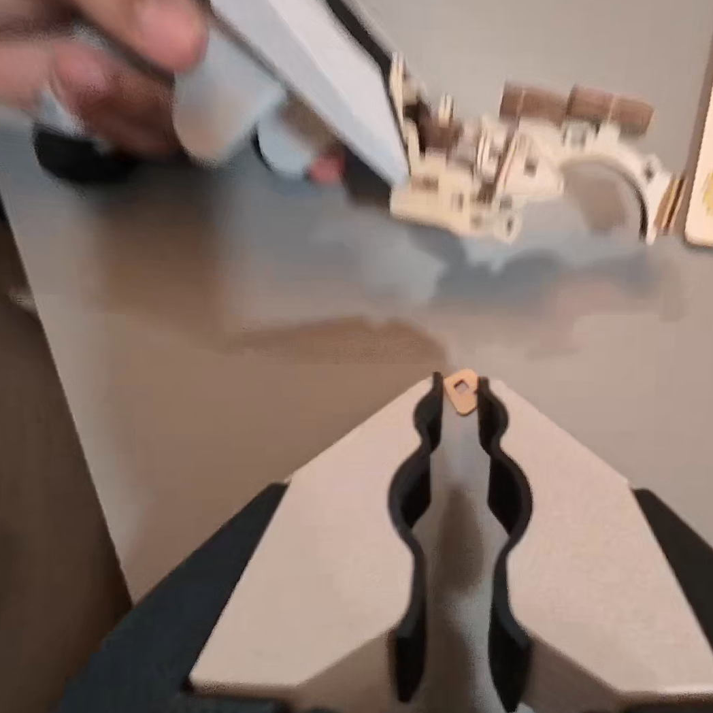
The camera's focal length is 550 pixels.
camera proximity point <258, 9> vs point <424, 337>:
Point <258, 9>.
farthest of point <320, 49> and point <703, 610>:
Point <320, 49>.
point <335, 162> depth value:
22.0cm.
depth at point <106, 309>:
23.8cm.
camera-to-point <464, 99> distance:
22.4cm.
